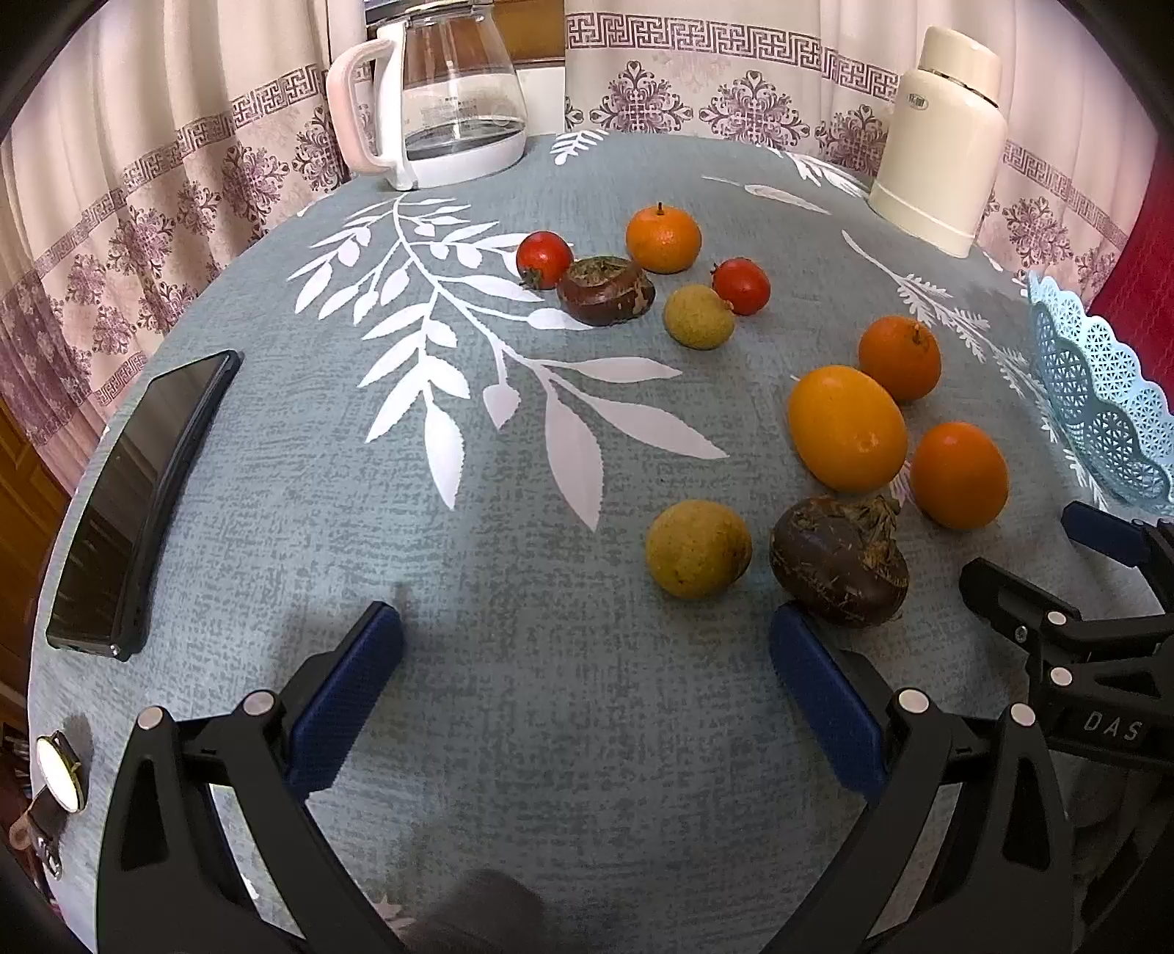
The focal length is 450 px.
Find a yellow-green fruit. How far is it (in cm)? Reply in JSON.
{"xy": [698, 544], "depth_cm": 10.3}
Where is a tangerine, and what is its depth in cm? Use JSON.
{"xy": [850, 435], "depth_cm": 11.8}
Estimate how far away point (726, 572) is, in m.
0.103
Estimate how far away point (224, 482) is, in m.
0.137
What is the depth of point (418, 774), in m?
0.086
